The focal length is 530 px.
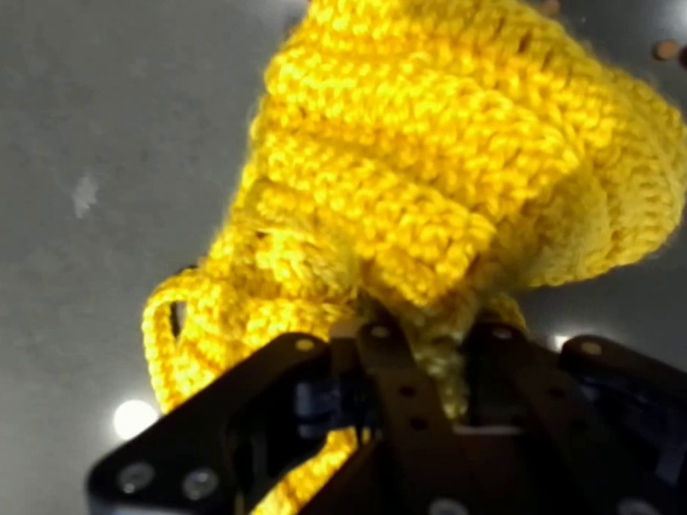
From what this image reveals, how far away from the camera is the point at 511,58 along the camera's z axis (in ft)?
0.440

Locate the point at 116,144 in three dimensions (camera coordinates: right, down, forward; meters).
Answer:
(-0.087, -0.043, 0.200)

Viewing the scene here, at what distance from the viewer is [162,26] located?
189 mm

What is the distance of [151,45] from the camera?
0.625 feet

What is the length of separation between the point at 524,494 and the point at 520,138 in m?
0.082

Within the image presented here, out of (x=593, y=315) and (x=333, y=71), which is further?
(x=593, y=315)

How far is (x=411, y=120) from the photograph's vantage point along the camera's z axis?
0.452 feet

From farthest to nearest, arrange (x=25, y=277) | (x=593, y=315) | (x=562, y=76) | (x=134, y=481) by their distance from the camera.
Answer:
1. (x=25, y=277)
2. (x=593, y=315)
3. (x=562, y=76)
4. (x=134, y=481)

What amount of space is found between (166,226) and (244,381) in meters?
0.116

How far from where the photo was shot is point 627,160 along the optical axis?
0.137 meters

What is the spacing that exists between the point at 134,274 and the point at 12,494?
131mm

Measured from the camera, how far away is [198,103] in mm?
193

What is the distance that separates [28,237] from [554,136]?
0.654 ft

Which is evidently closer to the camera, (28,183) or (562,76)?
(562,76)

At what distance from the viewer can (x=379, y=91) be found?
140 mm

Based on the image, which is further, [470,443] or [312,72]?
[312,72]

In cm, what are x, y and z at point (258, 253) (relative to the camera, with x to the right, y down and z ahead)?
(-2.5, -0.1, 15.4)

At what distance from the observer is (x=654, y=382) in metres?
0.112

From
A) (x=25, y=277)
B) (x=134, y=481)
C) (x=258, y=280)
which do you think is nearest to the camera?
(x=134, y=481)

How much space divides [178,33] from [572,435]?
17.6 centimetres

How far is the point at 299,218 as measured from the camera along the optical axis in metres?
0.146

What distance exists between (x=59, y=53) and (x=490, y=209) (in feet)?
0.554

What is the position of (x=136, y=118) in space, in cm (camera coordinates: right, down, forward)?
(-7.8, -5.2, 19.7)
